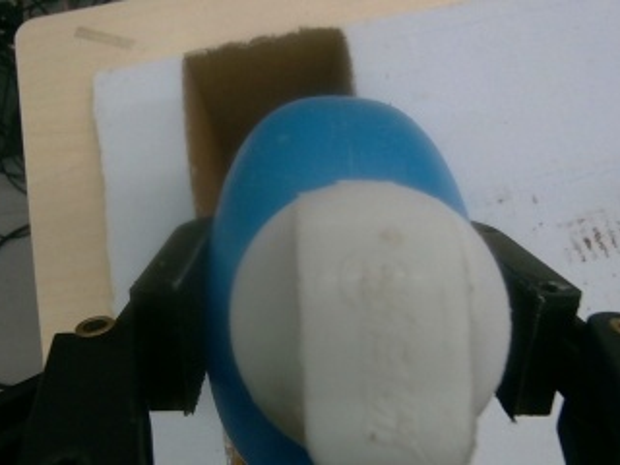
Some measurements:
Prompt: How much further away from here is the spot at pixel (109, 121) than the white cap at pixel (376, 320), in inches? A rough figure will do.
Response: 14 inches

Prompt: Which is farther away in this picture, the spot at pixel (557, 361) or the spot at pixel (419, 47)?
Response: The spot at pixel (419, 47)

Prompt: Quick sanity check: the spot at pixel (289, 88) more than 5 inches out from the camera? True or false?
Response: True

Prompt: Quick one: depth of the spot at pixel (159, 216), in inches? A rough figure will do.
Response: 15 inches

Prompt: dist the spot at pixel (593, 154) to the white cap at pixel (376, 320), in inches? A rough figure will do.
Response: 18 inches

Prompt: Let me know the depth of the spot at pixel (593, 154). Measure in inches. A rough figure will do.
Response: 16 inches

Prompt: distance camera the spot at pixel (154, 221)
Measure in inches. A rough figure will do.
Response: 15 inches

